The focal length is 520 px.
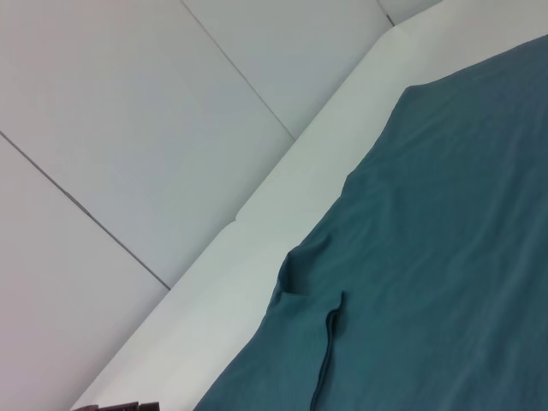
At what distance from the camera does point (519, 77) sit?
0.590m

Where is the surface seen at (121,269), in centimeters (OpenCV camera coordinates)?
(-25.7, 10.1, 84.9)

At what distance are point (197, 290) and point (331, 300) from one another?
1.101 ft

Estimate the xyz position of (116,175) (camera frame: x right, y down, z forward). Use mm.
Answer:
(-264, -51, 845)

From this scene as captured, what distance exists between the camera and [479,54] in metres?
0.719

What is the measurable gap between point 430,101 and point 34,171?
58.0 cm

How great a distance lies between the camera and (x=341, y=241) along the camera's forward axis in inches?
23.05

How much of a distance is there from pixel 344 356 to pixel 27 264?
1.793 feet

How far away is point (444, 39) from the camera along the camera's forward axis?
85.7cm

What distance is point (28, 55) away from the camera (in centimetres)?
77.7

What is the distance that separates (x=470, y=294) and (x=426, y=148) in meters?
0.259

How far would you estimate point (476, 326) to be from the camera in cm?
36.5

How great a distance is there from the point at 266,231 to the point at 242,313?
17.3cm

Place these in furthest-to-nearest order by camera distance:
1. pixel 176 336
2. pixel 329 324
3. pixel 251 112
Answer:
pixel 251 112, pixel 176 336, pixel 329 324

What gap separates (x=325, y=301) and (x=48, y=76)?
0.566 m

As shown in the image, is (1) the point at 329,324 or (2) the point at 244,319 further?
(2) the point at 244,319

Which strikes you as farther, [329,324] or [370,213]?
[370,213]

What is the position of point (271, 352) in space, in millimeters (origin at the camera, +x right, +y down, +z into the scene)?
(-7, 140, 503)

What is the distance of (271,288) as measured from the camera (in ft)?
2.059

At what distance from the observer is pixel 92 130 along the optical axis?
0.827 m

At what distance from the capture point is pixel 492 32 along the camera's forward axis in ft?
2.436

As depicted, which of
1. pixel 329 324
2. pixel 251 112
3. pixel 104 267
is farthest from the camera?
pixel 251 112

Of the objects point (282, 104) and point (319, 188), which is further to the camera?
point (282, 104)
